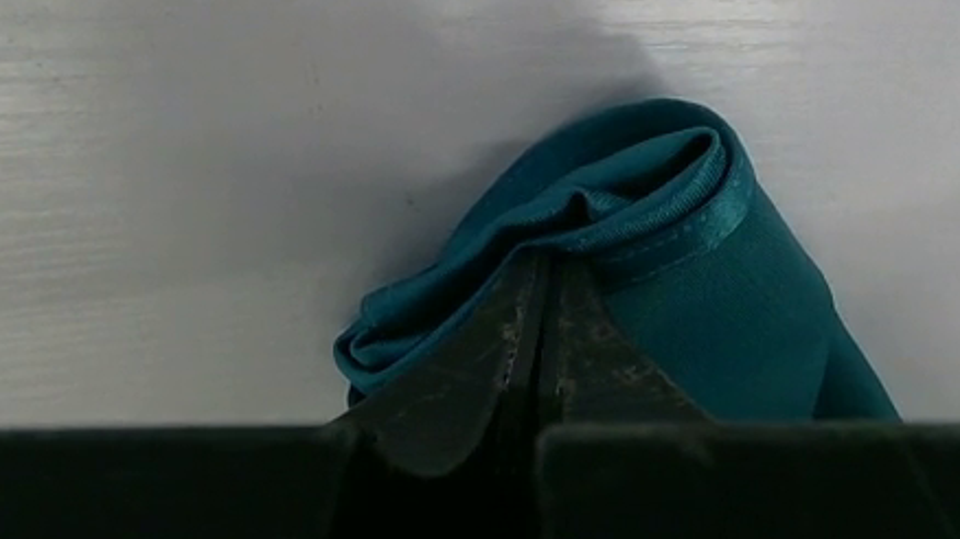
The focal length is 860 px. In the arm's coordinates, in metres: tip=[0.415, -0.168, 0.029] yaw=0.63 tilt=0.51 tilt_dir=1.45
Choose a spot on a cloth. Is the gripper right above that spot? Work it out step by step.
Cloth: at (645, 187)
Going straight down, the gripper lands at: (526, 226)
Gap right in the image ≈ 0.019 m
Gap up in the image ≈ 0.011 m
Image right, in the arm's axes = (cos(yaw), sin(yaw)) = (cos(0.63), sin(0.63)) = (0.808, 0.589)
Image up, in the arm's axes = (-sin(yaw), cos(yaw)) = (-0.589, 0.808)
Move = gap right × image right + gap up × image up = 0.019 × (0.808, 0.589) + 0.011 × (-0.589, 0.808) = (0.009, 0.020) m
Goal = tip + move = (0.415, -0.168) + (0.009, 0.020) = (0.424, -0.148) m
Length of the move = √(0.009² + 0.020²) = 0.022 m
Lined up (within 0.02 m)? 0.022 ≥ 0.02, so no
